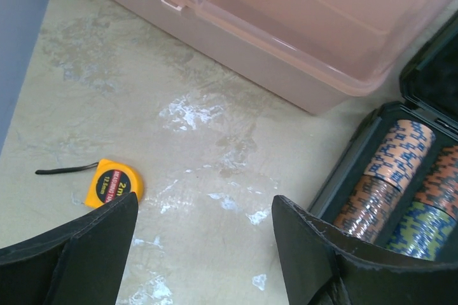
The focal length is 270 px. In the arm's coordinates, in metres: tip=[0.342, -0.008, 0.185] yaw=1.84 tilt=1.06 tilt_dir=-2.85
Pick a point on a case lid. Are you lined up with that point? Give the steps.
Case lid: pixel (441, 77)
Going straight down, the gripper lands at: (216, 207)
Gap right in the image ≈ 0.224 m
Gap up in the image ≈ 0.125 m
Image right, in the arm's axes = (cos(yaw), sin(yaw)) = (cos(1.84), sin(1.84)) = (-0.266, 0.964)
Image up, in the arm's axes = (-sin(yaw), cos(yaw)) = (-0.964, -0.266)
Move = gap right × image right + gap up × image up = 0.224 × (-0.266, 0.964) + 0.125 × (-0.964, -0.266) = (-0.180, 0.183) m
Target = tip + move = (0.342, -0.008) + (-0.180, 0.183) = (0.162, 0.175) m
Length of the move = √((-0.180)² + 0.183²) = 0.257 m
Lined up (within 0.02 m)? 0.257 ≥ 0.02, so no
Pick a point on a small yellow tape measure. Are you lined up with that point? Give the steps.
Small yellow tape measure: pixel (116, 181)
Going straight down, the gripper lands at: (216, 207)
Gap right in the image ≈ -0.112 m
Gap up in the image ≈ 0.028 m
Image right, in the arm's axes = (cos(yaw), sin(yaw)) = (cos(1.84), sin(1.84)) = (-0.266, 0.964)
Image up, in the arm's axes = (-sin(yaw), cos(yaw)) = (-0.964, -0.266)
Move = gap right × image right + gap up × image up = -0.112 × (-0.266, 0.964) + 0.028 × (-0.964, -0.266) = (0.003, -0.115) m
Target = tip + move = (0.342, -0.008) + (0.003, -0.115) = (0.345, -0.123) m
Length of the move = √(0.003² + (-0.115)²) = 0.115 m
Lined up (within 0.02 m)? 0.115 ≥ 0.02, so no
